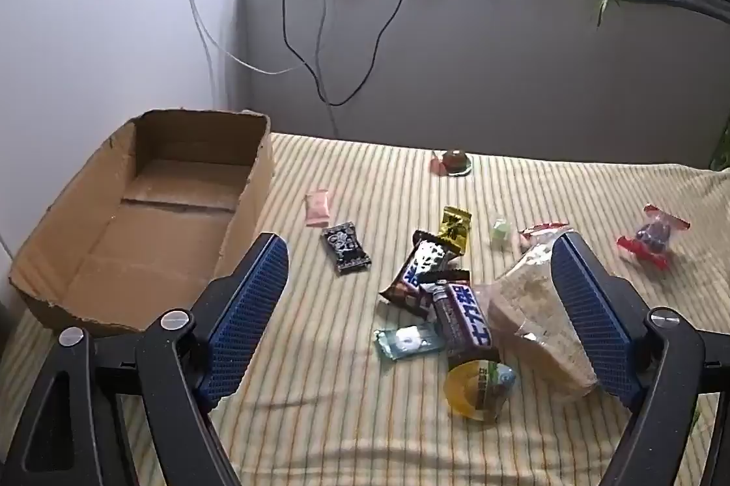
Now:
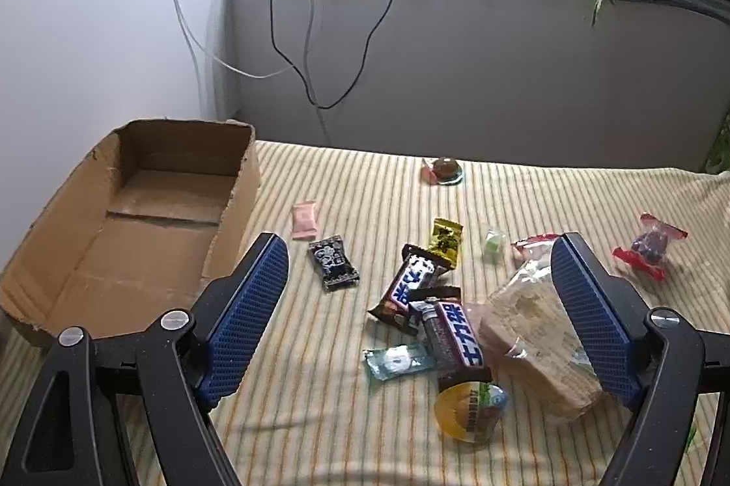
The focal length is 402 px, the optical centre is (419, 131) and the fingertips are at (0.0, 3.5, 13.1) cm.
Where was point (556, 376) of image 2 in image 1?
[562, 355]
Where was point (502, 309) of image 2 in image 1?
[510, 290]
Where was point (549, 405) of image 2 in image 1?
[556, 384]
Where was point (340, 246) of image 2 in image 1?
[353, 232]
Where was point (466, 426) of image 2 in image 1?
[475, 404]
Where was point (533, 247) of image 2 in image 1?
[539, 234]
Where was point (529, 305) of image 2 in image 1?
[536, 287]
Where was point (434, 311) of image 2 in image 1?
[444, 292]
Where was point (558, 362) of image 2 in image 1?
[564, 341]
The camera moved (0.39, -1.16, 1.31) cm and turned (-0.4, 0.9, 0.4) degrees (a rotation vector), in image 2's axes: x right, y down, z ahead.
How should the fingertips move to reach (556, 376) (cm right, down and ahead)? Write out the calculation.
Same point in image 1: (562, 355)
Lens distortion: too large to triangulate
Depth by eye: about 20.4 cm
Right of the camera: about 8.5 cm
Down from the camera: about 15.2 cm
From the fingertips = (right, down, depth) - fingertips = (8.5, 15.2, 20.4) - (0.0, 3.5, 13.1) = (8.5, 11.7, 7.3) cm
Would closing now pinch that exact spot? no
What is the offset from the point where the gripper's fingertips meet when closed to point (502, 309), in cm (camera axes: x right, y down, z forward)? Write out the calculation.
Same point in image 1: (510, 290)
Lens distortion: too large to triangulate
Depth by eye: about 24.4 cm
Right of the camera: about 5.5 cm
Down from the camera: about 11.8 cm
From the fingertips = (right, down, depth) - fingertips = (5.5, 11.8, 24.4) - (0.0, 3.5, 13.1) = (5.5, 8.3, 11.3) cm
Would closing now pinch that exact spot? no
